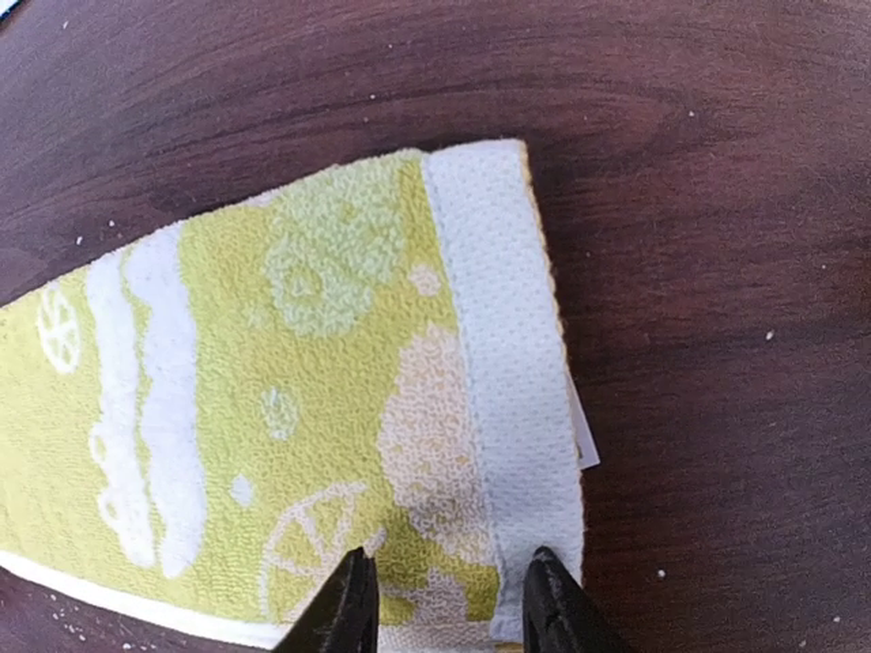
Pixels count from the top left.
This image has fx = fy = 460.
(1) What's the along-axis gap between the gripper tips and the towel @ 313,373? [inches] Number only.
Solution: 0.9
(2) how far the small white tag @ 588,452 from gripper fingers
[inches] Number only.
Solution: 1.6
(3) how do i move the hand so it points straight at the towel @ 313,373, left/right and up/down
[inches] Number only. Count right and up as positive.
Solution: -1.2, 1.5
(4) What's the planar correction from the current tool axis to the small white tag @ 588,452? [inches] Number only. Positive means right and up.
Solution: 1.2, 0.9
